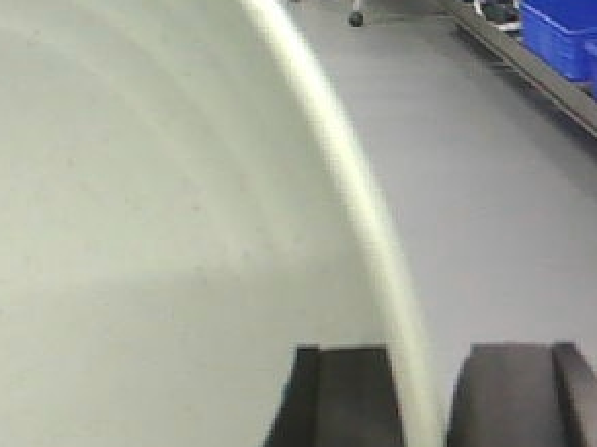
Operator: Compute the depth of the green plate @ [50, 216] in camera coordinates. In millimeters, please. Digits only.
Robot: 163
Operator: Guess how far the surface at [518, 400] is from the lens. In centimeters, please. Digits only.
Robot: 10.2
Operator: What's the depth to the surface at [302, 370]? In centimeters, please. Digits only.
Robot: 10.6
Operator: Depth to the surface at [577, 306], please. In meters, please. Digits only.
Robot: 2.076
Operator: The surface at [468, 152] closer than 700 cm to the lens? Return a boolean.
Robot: true
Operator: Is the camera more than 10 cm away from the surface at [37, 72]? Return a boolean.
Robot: true
